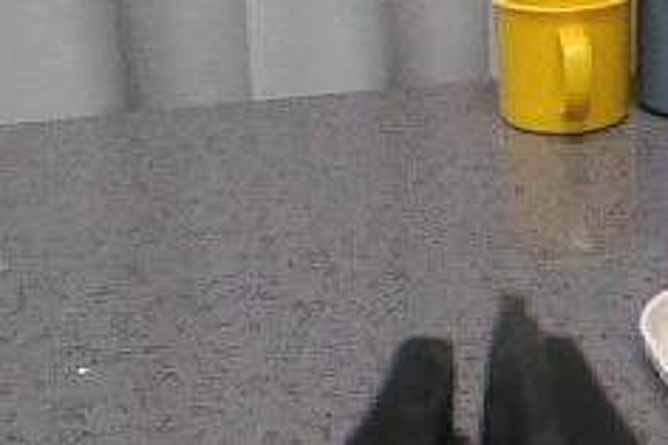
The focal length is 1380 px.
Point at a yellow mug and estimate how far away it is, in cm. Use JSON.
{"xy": [564, 18], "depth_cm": 66.5}
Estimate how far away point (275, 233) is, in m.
0.597
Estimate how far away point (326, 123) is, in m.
0.728
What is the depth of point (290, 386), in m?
0.475
